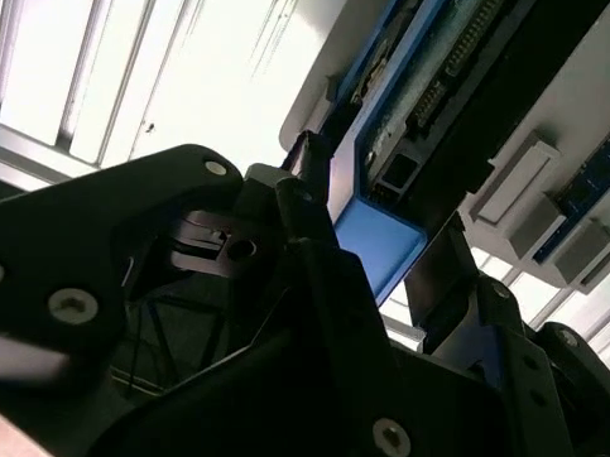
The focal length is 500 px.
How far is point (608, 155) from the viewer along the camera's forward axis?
0.252m

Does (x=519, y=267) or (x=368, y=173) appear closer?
(x=368, y=173)

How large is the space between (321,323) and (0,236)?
1.80 inches

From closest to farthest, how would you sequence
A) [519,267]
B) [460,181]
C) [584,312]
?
[460,181], [519,267], [584,312]

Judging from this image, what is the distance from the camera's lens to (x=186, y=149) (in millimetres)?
108

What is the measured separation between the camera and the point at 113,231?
79mm

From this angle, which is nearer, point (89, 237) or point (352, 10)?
point (89, 237)

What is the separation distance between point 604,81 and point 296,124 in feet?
0.527

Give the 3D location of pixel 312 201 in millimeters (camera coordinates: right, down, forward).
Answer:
(2, -6, 114)

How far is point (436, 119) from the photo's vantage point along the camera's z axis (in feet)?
0.366

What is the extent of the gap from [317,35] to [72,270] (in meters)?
0.213

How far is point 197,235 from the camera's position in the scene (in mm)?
103

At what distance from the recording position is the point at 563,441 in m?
0.076

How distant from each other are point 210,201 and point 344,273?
0.102ft

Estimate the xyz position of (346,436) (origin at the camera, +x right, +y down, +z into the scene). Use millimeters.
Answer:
(5, 25, 61)

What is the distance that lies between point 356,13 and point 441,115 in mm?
151

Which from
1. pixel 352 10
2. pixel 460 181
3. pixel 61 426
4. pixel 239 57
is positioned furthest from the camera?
pixel 239 57

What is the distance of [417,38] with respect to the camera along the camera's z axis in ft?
0.413

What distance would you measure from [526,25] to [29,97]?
10.57 inches

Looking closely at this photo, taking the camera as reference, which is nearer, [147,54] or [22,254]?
[22,254]

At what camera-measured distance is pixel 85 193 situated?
83 mm

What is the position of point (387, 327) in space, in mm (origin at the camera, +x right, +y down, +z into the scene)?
(57, 69, 345)

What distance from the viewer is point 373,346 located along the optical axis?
0.076m
